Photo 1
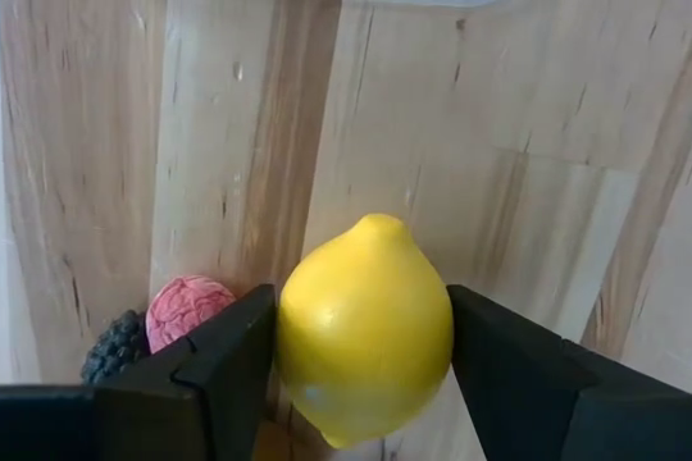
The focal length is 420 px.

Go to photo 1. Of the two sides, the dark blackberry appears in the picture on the left.
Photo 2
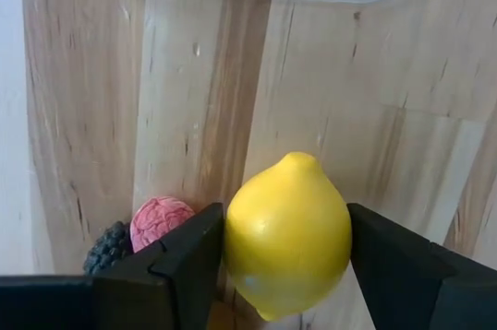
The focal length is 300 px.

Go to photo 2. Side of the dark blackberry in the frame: left.
